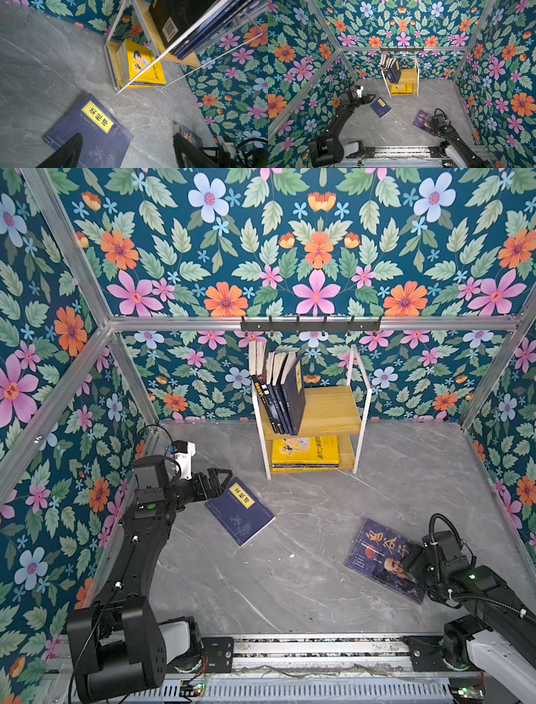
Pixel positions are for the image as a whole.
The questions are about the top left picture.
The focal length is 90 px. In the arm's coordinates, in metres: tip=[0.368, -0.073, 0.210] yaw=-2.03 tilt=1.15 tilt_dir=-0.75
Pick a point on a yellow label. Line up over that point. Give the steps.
Yellow label: at (97, 116)
Where the gripper would land: (84, 148)
Offset right in the picture ~ 0.013 m
Offset up in the picture ~ 0.068 m
Picture right, in the arm's axes = (cos(yaw), sin(yaw)) = (cos(-2.03), sin(-2.03)) = (-0.443, -0.896)
Picture up, in the arm's axes = (-sin(yaw), cos(yaw)) = (0.896, -0.443)
Move = offset right * picture right + offset up * picture up = 0.013 * (-0.443, -0.896) + 0.068 * (0.896, -0.443) = (0.055, -0.042) m
New position = tip + move = (0.368, -0.073) + (0.055, -0.042) = (0.423, -0.115) m
Length of the move = sqrt(0.055**2 + (-0.042)**2) = 0.069 m
Lined up to begin with (within 0.02 m)? 0.069 >= 0.02, so no
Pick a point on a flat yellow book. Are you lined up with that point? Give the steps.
Flat yellow book: at (142, 64)
Where the gripper would land: (84, 148)
Offset right in the picture ~ 0.130 m
Offset up in the picture ~ 0.257 m
Picture right, in the arm's axes = (cos(yaw), sin(yaw)) = (cos(-2.03), sin(-2.03)) = (-0.443, -0.896)
Picture up, in the arm's axes = (-sin(yaw), cos(yaw)) = (0.896, -0.443)
Move = offset right * picture right + offset up * picture up = 0.130 * (-0.443, -0.896) + 0.257 * (0.896, -0.443) = (0.173, -0.230) m
New position = tip + move = (0.368, -0.073) + (0.173, -0.230) = (0.541, -0.303) m
Length of the move = sqrt(0.173**2 + (-0.230)**2) = 0.288 m
Lined up (within 0.02 m)? 0.288 >= 0.02, so no
